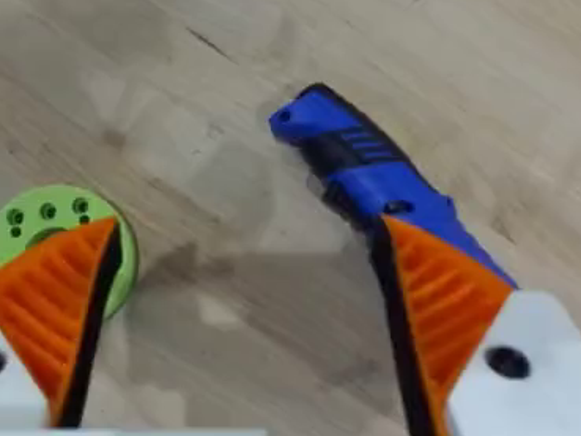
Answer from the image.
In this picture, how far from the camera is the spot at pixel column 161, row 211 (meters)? 0.346
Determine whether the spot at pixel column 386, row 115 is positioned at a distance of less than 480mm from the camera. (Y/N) Y
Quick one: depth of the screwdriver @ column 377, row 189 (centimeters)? 32.4
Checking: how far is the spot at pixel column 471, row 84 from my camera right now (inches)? 14.9
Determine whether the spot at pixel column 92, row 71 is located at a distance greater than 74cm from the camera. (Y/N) N
